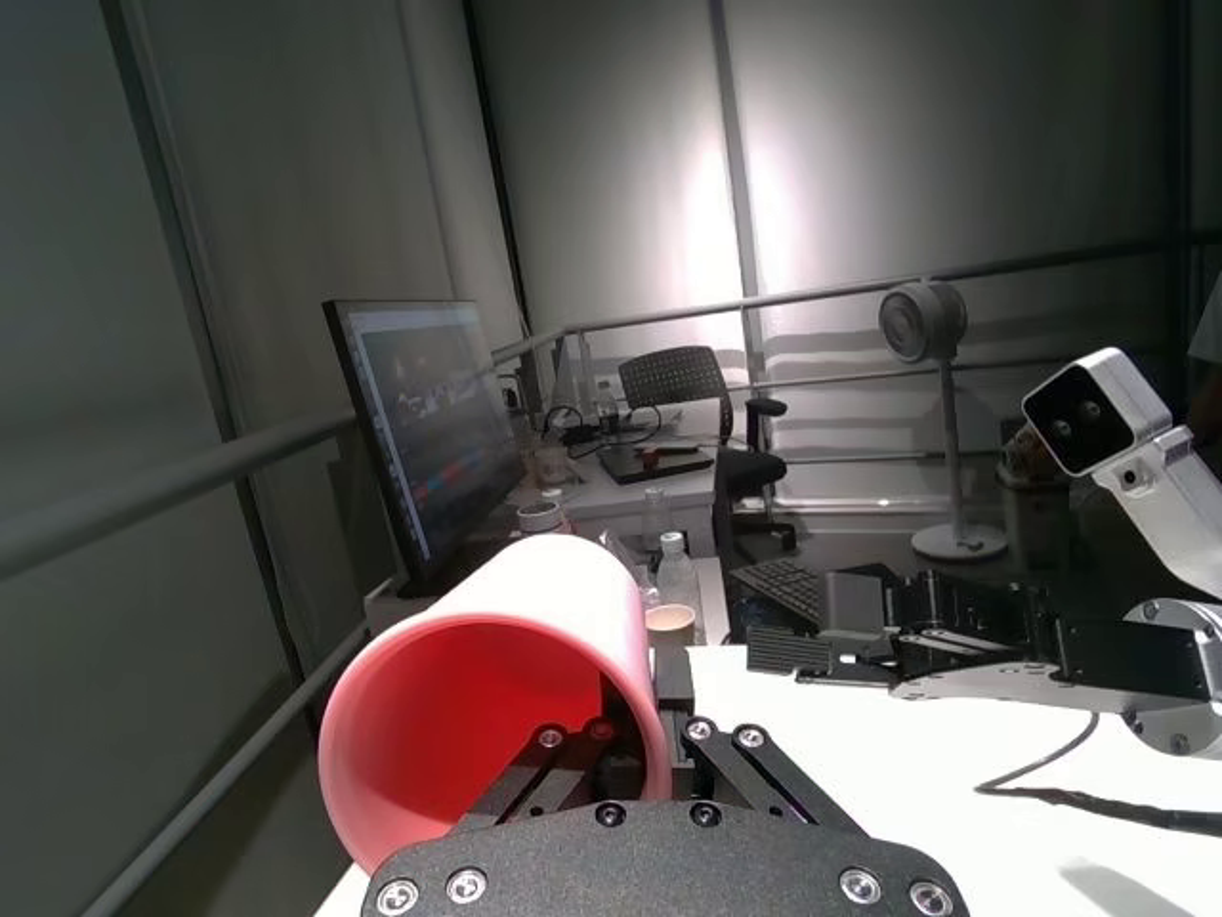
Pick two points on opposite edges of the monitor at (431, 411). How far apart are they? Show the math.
Actual size ≈ 35.6 cm
Edges: (398, 303), (469, 531)
Size in pixels = √((469 - 398)² + (531 - 303)²) = 239 px
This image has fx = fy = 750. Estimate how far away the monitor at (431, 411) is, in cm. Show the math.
Depth = focal length × actual size / size in pixels = 750 × 35.6 / 239 = 111.7 cm
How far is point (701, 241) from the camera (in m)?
2.872
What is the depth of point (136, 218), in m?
1.072
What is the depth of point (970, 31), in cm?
245.0
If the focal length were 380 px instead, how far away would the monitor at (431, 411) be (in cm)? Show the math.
Depth = focal length × actual size / size in pixels = 380 × 35.6 / 239 = 56.6 cm
